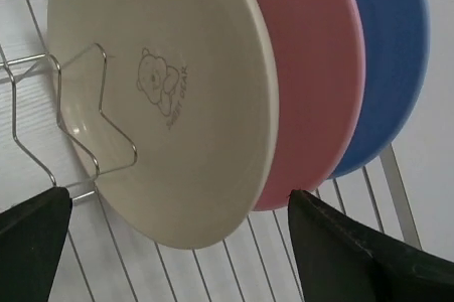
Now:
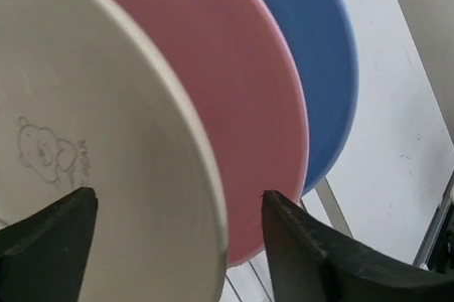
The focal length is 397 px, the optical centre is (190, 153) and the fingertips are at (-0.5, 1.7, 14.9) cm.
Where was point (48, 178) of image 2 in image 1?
[154, 100]
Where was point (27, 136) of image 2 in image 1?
[146, 64]
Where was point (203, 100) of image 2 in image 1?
[284, 59]
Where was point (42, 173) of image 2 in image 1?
[150, 96]
